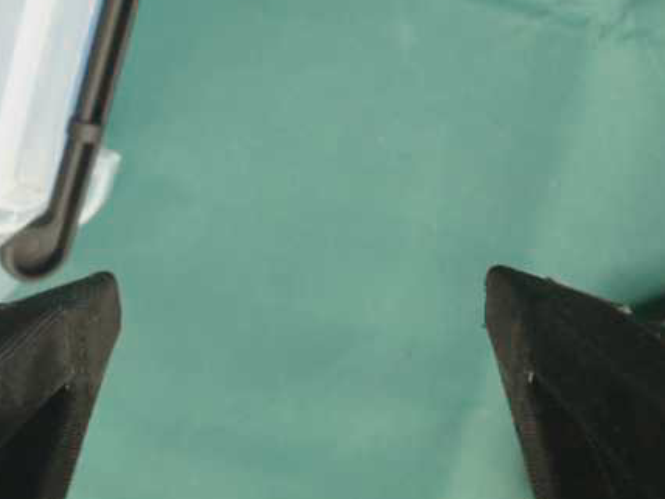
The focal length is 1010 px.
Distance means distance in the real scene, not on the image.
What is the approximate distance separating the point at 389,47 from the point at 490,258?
0.090 m

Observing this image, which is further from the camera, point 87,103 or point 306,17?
point 306,17

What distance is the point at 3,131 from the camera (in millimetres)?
219

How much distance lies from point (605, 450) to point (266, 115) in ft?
0.950

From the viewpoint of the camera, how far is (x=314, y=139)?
0.386m

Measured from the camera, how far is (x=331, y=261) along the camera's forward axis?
15.71 inches

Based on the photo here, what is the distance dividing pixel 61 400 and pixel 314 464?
0.981ft

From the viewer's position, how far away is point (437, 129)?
382 mm

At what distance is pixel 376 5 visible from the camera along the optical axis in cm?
37.1

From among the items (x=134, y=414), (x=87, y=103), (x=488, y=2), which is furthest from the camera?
(x=134, y=414)

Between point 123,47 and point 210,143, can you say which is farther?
point 210,143

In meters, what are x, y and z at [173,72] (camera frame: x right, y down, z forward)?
(-0.060, -0.067, 0.382)

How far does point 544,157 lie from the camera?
1.255 ft

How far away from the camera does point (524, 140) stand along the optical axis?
0.381 m

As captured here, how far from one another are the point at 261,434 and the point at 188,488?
42 mm

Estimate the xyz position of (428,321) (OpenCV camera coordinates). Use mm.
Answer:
(38, 28, 403)

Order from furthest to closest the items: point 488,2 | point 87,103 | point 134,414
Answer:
point 134,414 > point 488,2 > point 87,103

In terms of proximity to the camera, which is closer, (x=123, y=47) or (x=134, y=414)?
(x=123, y=47)

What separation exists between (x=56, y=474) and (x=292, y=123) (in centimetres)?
26.7

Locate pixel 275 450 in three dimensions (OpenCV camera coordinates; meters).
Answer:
(-0.024, 0.084, 0.423)

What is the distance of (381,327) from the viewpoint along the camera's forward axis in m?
0.405

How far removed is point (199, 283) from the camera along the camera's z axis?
0.405 m

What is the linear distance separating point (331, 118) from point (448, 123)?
4.4 centimetres
